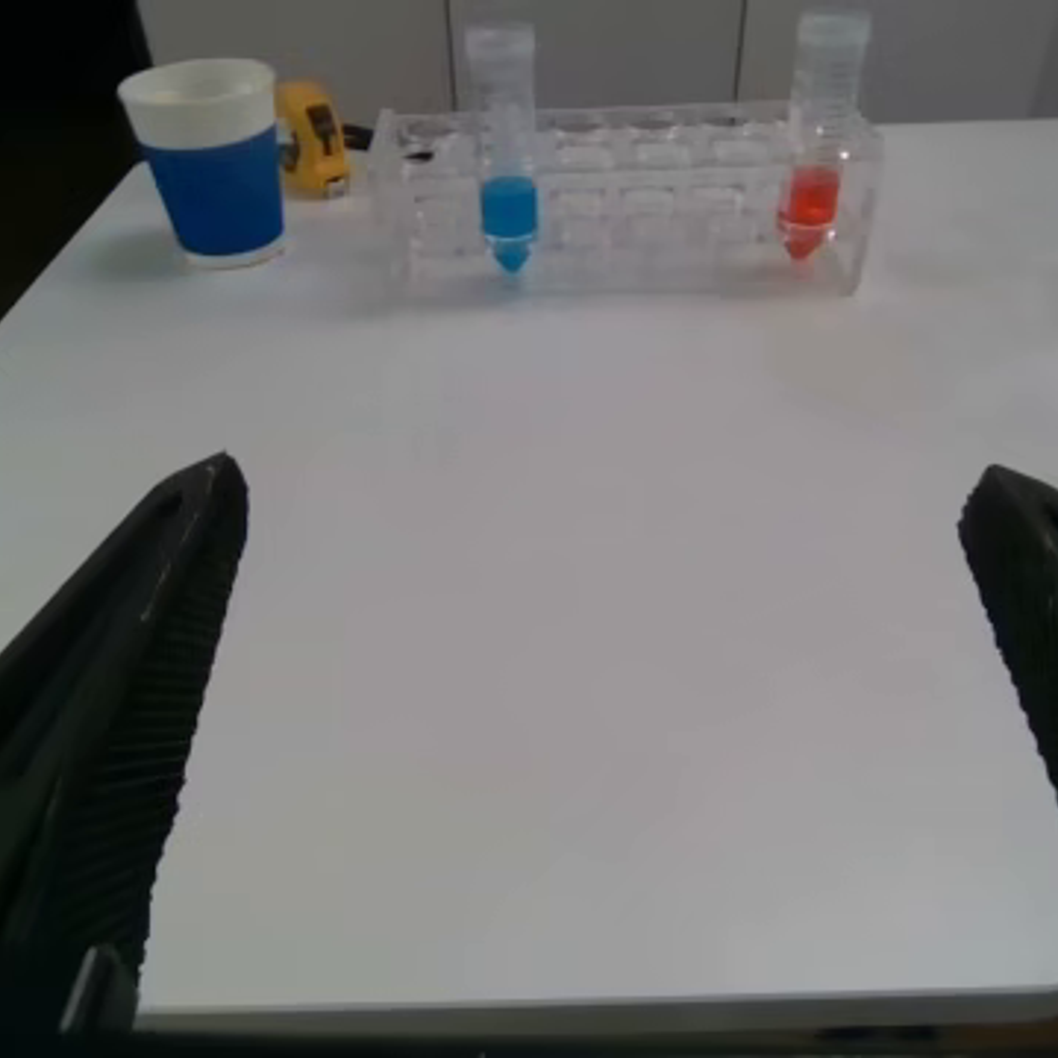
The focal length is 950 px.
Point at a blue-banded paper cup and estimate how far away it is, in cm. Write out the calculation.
Pixel: (201, 113)
Endpoints: (193, 63), (209, 265)
Size in pixels = sqrt((209 - 193)**2 + (265 - 63)**2) = 203 px
Real size ~ 10.5 cm
Distance = focal length * real size / size in pixels = 950 * 10.5 / 203 = 49.1 cm
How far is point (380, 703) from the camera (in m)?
0.28
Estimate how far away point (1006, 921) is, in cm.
22.4
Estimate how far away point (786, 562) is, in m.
0.32
